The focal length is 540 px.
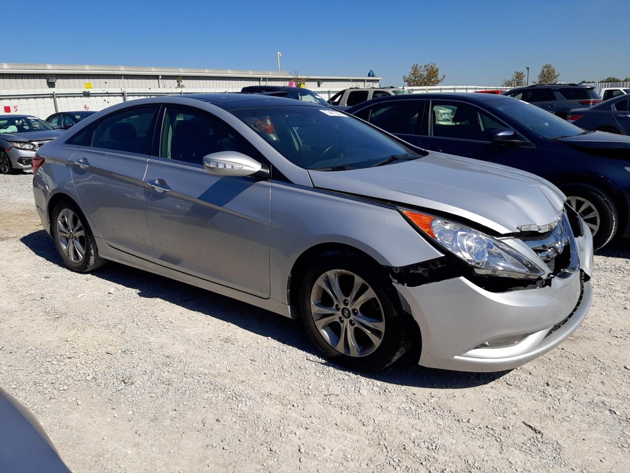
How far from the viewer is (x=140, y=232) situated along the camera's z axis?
14.1ft

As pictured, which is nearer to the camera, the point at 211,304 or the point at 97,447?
the point at 97,447

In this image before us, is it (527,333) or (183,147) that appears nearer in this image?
(527,333)

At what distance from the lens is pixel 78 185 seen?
4770mm

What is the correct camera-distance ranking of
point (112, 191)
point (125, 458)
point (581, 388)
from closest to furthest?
point (125, 458), point (581, 388), point (112, 191)

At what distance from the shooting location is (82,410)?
2.95 m

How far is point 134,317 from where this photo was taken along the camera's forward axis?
4.15 metres

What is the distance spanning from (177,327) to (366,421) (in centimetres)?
172

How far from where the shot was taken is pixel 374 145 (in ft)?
13.7

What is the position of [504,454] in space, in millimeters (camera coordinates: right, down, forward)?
(897, 1028, 2547)

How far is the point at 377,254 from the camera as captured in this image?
297 centimetres

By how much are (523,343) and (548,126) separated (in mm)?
4008

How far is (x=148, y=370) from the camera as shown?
3.35 metres

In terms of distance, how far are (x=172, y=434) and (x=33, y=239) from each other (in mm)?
4712

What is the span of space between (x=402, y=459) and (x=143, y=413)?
1.40m

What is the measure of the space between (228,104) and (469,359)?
2.52 metres

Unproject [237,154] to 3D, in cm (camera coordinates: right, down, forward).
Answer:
(-50, -53, 348)

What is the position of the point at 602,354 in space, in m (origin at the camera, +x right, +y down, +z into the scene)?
(1.84, 0.76, 3.45)

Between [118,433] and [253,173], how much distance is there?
1722 mm

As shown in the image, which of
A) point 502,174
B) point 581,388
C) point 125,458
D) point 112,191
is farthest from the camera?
point 112,191

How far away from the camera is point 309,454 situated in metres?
2.58

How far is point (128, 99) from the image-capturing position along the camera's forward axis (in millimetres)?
28406

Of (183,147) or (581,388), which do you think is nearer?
(581,388)
